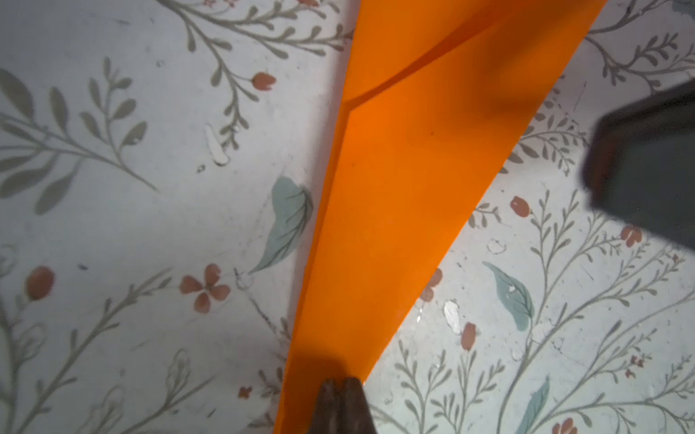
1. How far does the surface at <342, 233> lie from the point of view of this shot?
Roughly 9.5 cm from the viewpoint.
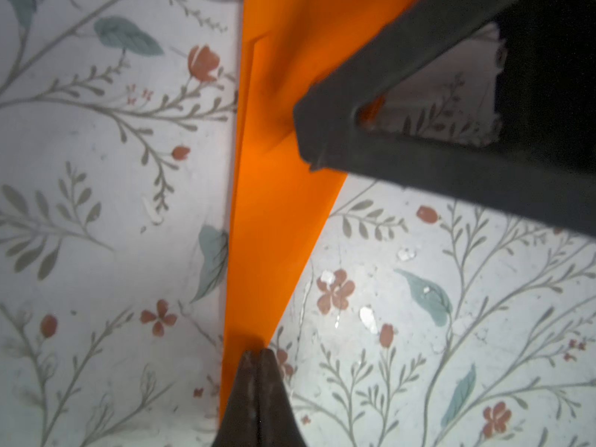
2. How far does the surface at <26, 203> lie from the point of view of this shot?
Roughly 7.3 cm from the viewpoint.
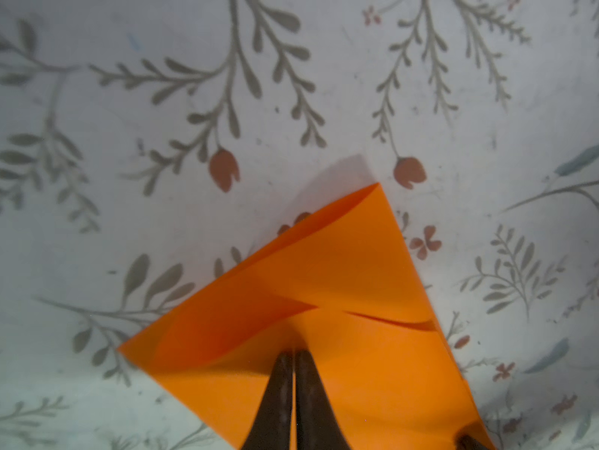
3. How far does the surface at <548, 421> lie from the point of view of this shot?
Roughly 15.6 cm from the viewpoint.
